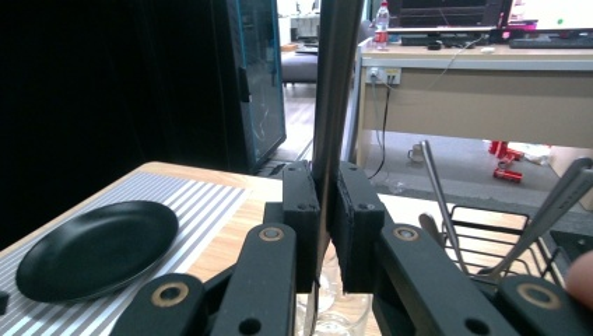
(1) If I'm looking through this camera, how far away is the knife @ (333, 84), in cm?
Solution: Maybe 7.3cm.
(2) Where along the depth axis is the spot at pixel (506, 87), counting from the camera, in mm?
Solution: Approximately 1382mm.
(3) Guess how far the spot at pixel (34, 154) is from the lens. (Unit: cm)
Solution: Looks like 107.3cm.
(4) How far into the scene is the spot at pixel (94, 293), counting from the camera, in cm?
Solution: Looks like 38.6cm.
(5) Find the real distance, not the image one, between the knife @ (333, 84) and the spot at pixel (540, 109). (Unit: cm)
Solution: Around 174.0cm.
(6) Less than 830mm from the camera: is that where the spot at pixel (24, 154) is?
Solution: No
